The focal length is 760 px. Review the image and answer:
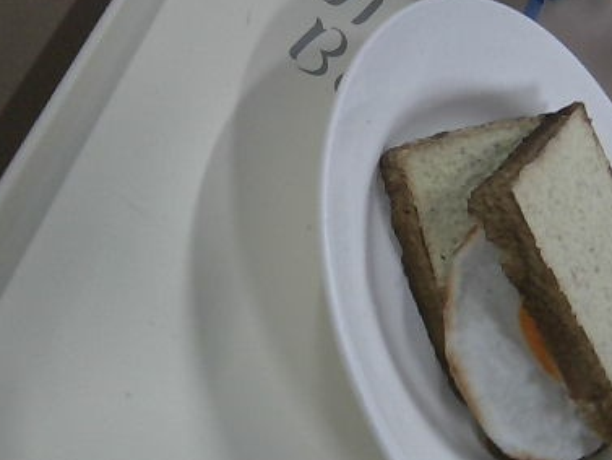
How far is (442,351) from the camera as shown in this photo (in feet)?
0.897

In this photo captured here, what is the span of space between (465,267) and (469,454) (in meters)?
0.067

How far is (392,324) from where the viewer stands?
27.0 centimetres

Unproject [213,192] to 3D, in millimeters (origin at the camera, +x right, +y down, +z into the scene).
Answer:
(-29, -12, 238)

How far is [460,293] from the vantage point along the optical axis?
0.271m

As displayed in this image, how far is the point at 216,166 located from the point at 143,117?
0.091 ft

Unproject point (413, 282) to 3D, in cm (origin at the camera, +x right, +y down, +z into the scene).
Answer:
(3.9, 1.9, 27.8)

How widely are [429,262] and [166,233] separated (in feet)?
0.316

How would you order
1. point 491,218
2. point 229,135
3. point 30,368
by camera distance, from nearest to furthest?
1. point 30,368
2. point 229,135
3. point 491,218

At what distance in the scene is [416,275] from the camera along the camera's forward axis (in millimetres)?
275

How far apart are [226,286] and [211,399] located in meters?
0.033

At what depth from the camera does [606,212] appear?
297 millimetres

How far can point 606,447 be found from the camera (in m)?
0.290

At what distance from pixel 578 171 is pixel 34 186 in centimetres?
19.8

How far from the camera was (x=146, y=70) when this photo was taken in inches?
9.20

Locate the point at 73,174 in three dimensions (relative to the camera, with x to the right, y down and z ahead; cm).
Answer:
(-6.4, -1.5, 21.0)

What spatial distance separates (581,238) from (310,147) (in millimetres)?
108

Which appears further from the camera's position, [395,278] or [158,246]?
[395,278]

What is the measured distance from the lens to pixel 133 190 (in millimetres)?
221

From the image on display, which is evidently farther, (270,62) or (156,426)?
(270,62)

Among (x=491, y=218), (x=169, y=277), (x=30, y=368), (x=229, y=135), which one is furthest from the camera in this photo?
(x=491, y=218)

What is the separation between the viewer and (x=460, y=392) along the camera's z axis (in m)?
0.273

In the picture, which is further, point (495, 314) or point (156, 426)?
point (495, 314)
